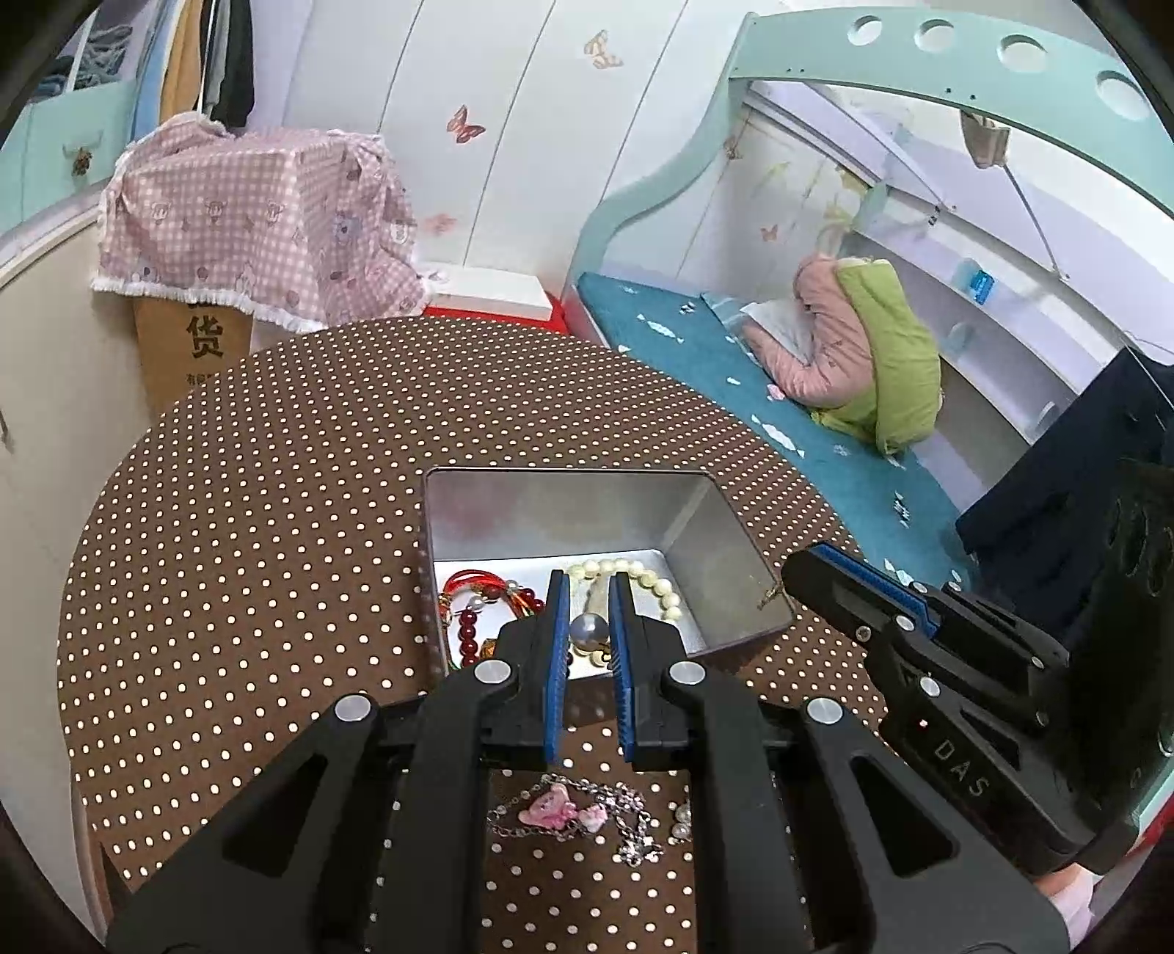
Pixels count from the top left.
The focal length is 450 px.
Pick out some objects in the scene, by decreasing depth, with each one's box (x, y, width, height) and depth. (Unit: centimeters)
- white box: [423, 263, 130, 58]; 122.8 cm
- pink pillow: [742, 254, 132, 155]; 114.2 cm
- teal mattress: [577, 273, 396, 313]; 98.8 cm
- gray metal box: [422, 467, 371, 257]; 21.2 cm
- red bead bracelet: [438, 569, 106, 99]; 20.7 cm
- silver chain bracelet: [486, 773, 177, 94]; 15.2 cm

